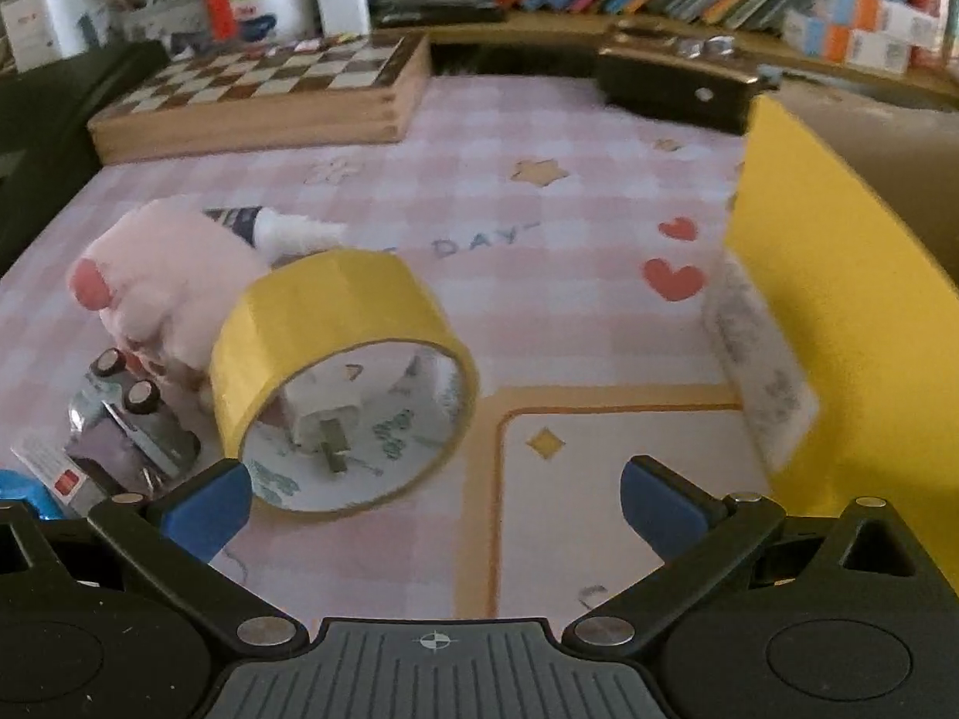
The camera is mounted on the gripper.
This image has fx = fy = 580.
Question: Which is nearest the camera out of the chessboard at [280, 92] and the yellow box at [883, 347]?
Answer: The yellow box.

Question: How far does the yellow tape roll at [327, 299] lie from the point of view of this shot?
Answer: Roughly 16.6 centimetres.

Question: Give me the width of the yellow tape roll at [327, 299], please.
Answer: Roughly 7.9 centimetres.

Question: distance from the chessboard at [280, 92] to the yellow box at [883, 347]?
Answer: Roughly 41.0 centimetres.

